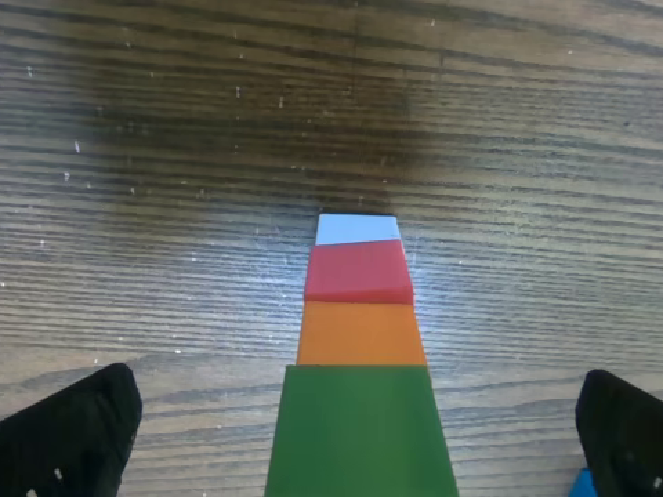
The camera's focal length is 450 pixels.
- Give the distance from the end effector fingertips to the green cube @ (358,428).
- 2.5 cm.
